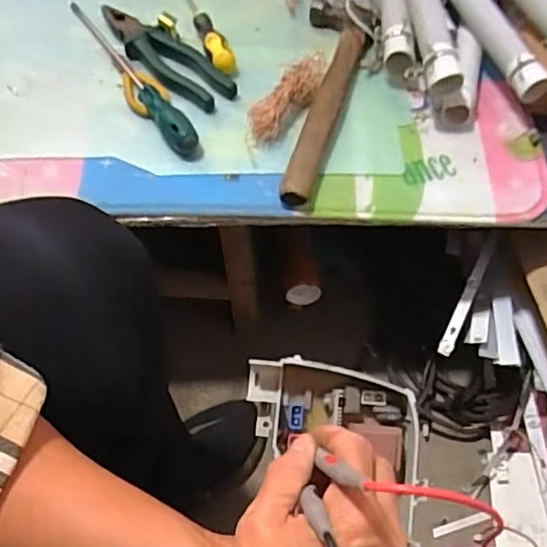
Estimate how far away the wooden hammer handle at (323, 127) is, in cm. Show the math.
Opposite edges: (354, 26), (289, 209)
True size parallel to the image plane: about 20.7 cm
Size in pixels = sqrt((354 - 289)^2 + (209 - 26)^2) = 194 px
Focal length: about 580 px
Depth = focal length * true size / size in pixels = 580 * 20.7 / 194 = 61.9 cm
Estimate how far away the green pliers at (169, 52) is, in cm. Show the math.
Opposite edges: (107, 5), (226, 99)
True size parallel to the image plane: about 16.6 cm
Size in pixels = sqrt((226 - 107)^2 + (99 - 5)^2) = 152 px
Depth = focal length * true size / size in pixels = 580 * 16.6 / 152 = 63.3 cm
